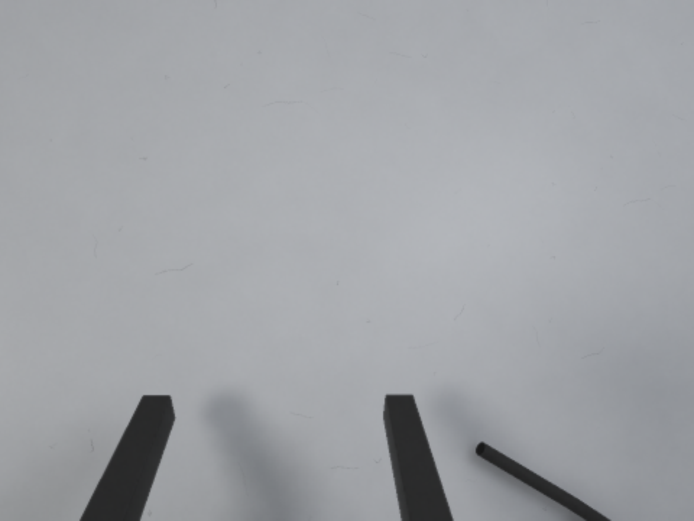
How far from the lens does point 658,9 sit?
0.272 metres

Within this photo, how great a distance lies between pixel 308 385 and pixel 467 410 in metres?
0.067

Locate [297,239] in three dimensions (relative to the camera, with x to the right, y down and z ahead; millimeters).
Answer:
(-21, -9, 176)

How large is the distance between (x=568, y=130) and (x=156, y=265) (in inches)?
8.28

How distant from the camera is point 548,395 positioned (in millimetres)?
192

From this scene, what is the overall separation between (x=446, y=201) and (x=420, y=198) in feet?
0.042

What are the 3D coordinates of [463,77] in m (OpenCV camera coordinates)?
(0.058, -0.091, 0.219)

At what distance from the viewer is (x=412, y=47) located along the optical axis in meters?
0.215

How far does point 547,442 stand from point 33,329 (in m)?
0.203

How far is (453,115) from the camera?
21.2 cm

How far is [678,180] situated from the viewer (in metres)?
0.243

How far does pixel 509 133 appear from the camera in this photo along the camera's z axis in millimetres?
219

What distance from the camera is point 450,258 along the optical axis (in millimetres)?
194

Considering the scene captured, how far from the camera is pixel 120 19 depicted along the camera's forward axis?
0.177 metres

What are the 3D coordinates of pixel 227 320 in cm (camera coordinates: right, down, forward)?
(-4.5, 2.3, 16.1)

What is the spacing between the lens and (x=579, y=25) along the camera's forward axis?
250 mm

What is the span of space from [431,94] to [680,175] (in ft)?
0.480
